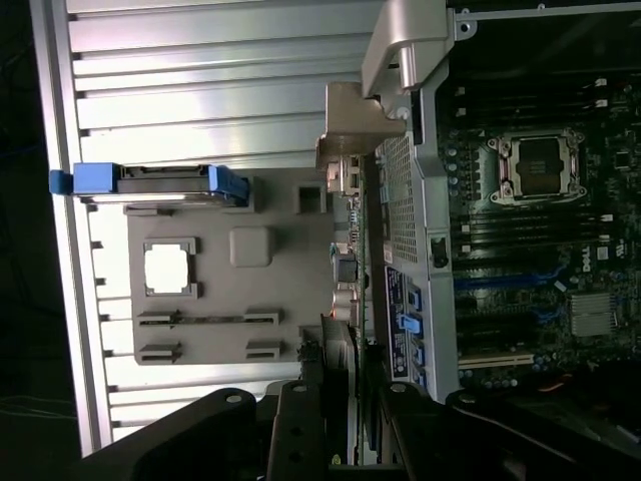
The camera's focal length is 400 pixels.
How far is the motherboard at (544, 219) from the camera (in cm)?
41.9
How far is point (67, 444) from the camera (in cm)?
131.2
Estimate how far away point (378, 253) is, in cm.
41.1
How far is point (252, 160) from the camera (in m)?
0.422
